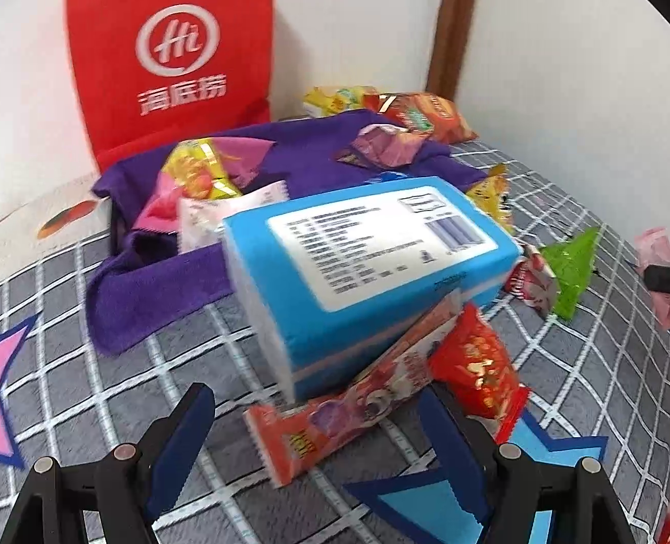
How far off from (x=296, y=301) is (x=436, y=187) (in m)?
0.136

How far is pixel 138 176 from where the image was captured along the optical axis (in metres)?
0.270

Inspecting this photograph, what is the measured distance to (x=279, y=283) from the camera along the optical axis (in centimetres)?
12.7

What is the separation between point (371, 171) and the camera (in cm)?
33.1

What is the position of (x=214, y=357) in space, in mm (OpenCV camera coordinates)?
(-66, 46, 158)

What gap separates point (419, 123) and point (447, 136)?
0.062m

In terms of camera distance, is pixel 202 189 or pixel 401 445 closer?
pixel 401 445

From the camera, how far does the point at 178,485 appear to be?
6.5 centimetres

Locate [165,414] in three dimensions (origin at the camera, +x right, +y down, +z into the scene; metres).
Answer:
(-0.086, 0.071, 0.131)

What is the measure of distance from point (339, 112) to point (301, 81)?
0.402ft

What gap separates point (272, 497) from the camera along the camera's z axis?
111mm

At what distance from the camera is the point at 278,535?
0.097 metres

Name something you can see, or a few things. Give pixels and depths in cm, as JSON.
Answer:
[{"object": "purple cloth", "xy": [155, 292], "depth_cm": 15.6}, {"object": "long orange snack bar", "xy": [349, 409], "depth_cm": 12.5}, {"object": "blue pack", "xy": [370, 266], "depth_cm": 13.9}, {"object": "grid-patterned cover", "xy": [84, 389], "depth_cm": 12.9}, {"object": "red paper bag", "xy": [176, 52], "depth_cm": 23.6}]

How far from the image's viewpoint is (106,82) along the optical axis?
0.689 feet

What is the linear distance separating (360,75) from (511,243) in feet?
1.707

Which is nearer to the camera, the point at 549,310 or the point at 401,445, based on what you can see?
the point at 401,445

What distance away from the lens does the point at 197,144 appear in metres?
0.203

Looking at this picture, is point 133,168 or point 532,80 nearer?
point 133,168
